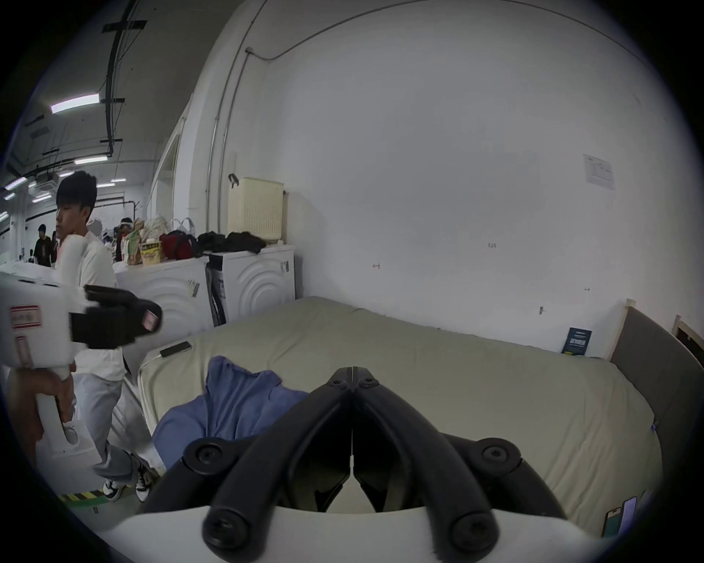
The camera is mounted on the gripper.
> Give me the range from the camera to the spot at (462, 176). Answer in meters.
Somewhere near 0.883 meters.
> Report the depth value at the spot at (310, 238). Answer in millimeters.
Depth: 1499 millimeters.
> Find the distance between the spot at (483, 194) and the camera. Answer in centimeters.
84.5 centimeters from the camera.
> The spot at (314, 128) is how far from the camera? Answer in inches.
Somewhere near 51.1 inches.
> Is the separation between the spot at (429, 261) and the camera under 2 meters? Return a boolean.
True
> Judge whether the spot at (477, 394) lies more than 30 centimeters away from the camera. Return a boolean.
True
